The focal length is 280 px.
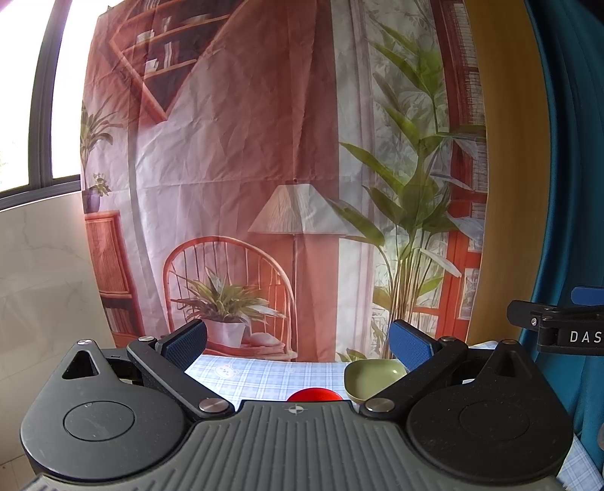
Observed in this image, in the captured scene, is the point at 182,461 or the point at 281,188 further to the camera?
the point at 281,188

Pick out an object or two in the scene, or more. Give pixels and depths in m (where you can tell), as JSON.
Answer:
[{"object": "red dish", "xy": [314, 395], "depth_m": 0.515}, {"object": "blue checked tablecloth", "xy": [264, 374], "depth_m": 0.640}, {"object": "green square bowl", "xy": [372, 376], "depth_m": 0.582}, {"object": "window", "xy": [34, 94]}]

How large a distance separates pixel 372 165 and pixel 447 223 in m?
0.221

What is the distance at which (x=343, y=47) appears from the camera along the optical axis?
53.6cm

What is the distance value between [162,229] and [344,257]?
0.503 m

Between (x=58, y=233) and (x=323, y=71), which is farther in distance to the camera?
(x=58, y=233)

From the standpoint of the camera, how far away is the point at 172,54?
0.607 meters

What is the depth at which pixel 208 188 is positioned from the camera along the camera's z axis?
0.685 m

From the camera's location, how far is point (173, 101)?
644 millimetres

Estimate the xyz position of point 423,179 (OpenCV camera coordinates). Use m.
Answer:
(0.284, -0.163, 0.573)

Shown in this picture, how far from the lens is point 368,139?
1.922ft

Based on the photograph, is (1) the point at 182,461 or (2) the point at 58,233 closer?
(1) the point at 182,461

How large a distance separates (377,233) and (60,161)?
1.336 metres

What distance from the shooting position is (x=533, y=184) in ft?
1.669

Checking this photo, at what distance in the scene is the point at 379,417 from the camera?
0.056 metres

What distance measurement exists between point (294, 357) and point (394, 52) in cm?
84.3

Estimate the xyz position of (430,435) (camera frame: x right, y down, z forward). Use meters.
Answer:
(0.028, 0.038, 0.046)

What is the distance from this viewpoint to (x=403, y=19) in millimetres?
475
